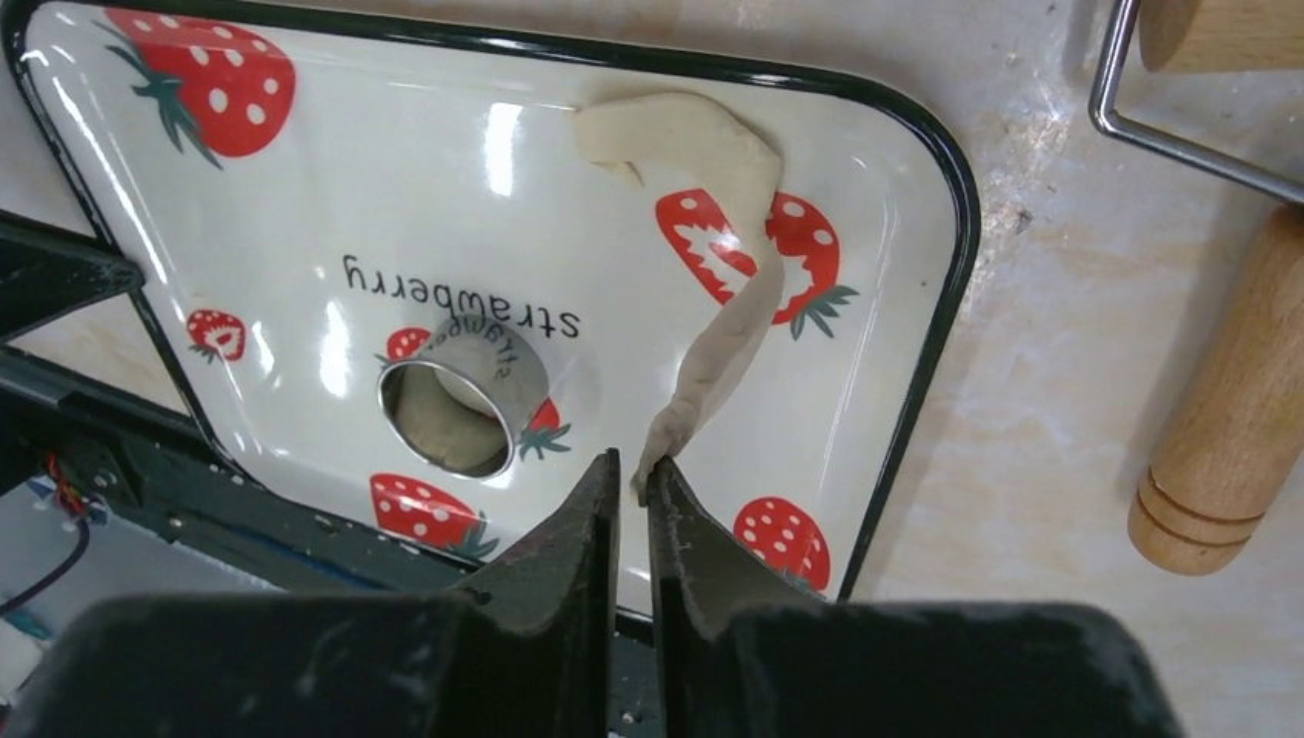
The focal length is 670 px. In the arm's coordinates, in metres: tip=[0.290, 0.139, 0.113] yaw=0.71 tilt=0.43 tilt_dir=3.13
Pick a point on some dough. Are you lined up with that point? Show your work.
Dough: pixel (446, 429)
Going straight down, the gripper lands at: (729, 286)
Gap right in the image ≈ -0.116 m
Gap up in the image ≈ -0.081 m
Image right, in the arm's axes = (cos(yaw), sin(yaw)) = (cos(0.71), sin(0.71)) = (0.758, 0.652)
Image up, in the arm's axes = (-sin(yaw), cos(yaw)) = (-0.652, 0.758)
Move = gap right × image right + gap up × image up = -0.116 × (0.758, 0.652) + (-0.081) × (-0.652, 0.758) = (-0.035, -0.137) m
Target = tip + move = (0.290, 0.139) + (-0.035, -0.137) = (0.255, 0.002) m
Distance to move = √((-0.035)² + (-0.137)²) = 0.141 m
Lined up (within 0.02 m)? 0.141 ≥ 0.02, so no
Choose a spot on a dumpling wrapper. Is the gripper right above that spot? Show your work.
Dumpling wrapper: pixel (672, 129)
Going straight down, the gripper lands at: (729, 286)
Gap right in the image ≈ -0.020 m
Gap up in the image ≈ 0.050 m
Image right, in the arm's axes = (cos(yaw), sin(yaw)) = (cos(0.71), sin(0.71)) = (0.758, 0.652)
Image up, in the arm's axes = (-sin(yaw), cos(yaw)) = (-0.652, 0.758)
Move = gap right × image right + gap up × image up = -0.020 × (0.758, 0.652) + 0.050 × (-0.652, 0.758) = (-0.048, 0.025) m
Target = tip + move = (0.290, 0.139) + (-0.048, 0.025) = (0.242, 0.164) m
Distance to move = √((-0.048)² + 0.025²) = 0.054 m
Lined up (within 0.02 m)? 0.054 ≥ 0.02, so no
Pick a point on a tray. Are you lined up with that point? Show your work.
Tray: pixel (332, 176)
Going straight down, the gripper lands at: (729, 286)
Gap right in the image ≈ -0.155 m
Gap up in the image ≈ 0.021 m
Image right, in the arm's axes = (cos(yaw), sin(yaw)) = (cos(0.71), sin(0.71)) = (0.758, 0.652)
Image up, in the arm's axes = (-sin(yaw), cos(yaw)) = (-0.652, 0.758)
Move = gap right × image right + gap up × image up = -0.155 × (0.758, 0.652) + 0.021 × (-0.652, 0.758) = (-0.131, -0.085) m
Target = tip + move = (0.290, 0.139) + (-0.131, -0.085) = (0.159, 0.054) m
Distance to move = √((-0.131)² + (-0.085)²) = 0.156 m
Lined up (within 0.02 m)? 0.156 ≥ 0.02, so no
